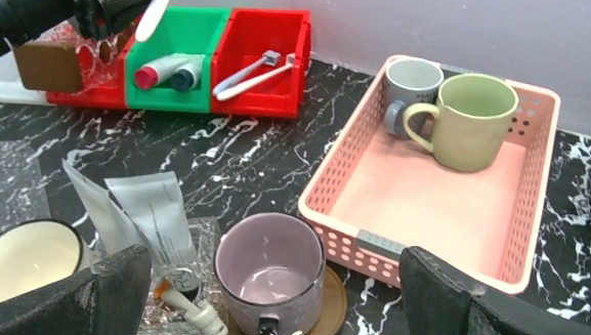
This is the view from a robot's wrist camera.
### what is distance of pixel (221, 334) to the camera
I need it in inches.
10.0 in

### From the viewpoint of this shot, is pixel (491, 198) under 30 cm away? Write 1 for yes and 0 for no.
0

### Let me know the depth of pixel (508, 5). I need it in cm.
56.3 cm

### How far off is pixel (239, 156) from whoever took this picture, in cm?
58.9 cm

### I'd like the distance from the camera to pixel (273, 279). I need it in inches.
16.3 in

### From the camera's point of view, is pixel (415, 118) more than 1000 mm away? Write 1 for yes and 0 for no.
0

